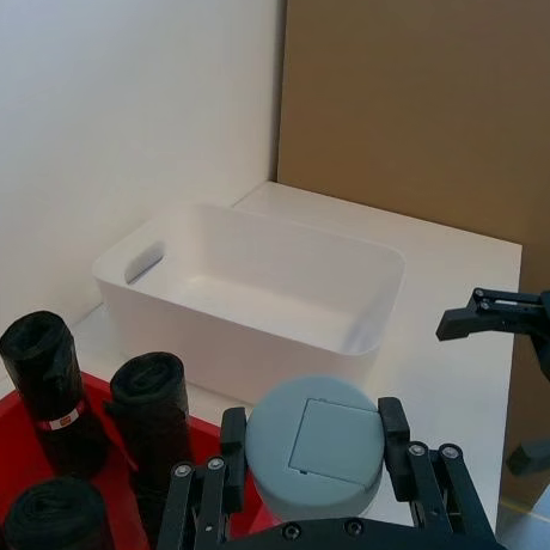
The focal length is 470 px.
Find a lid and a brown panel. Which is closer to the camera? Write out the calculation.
Lid: at (310, 447), depth: about 16.6 cm
Brown panel: at (471, 117), depth: about 76.9 cm
Comparison: 16.6 < 76.9
Closer to the camera: lid
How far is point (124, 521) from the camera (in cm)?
37.9
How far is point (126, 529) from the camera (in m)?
0.37
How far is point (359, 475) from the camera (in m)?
0.16
